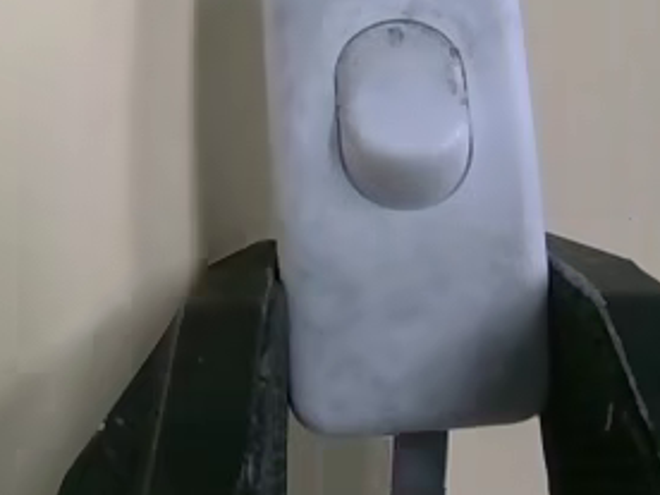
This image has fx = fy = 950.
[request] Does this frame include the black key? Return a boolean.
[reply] false
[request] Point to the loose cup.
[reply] There isn't a loose cup in this view.
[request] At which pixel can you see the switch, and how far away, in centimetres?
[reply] (400, 225), 8.5 cm
